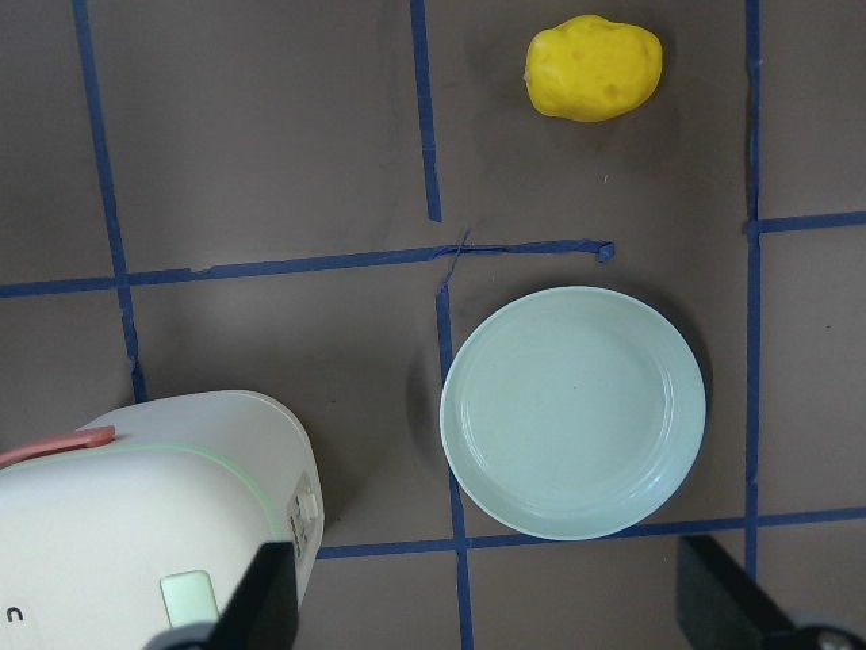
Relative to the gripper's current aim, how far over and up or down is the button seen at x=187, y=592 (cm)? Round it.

left 14 and down 9

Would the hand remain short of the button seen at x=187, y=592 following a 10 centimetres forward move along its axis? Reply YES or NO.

YES.

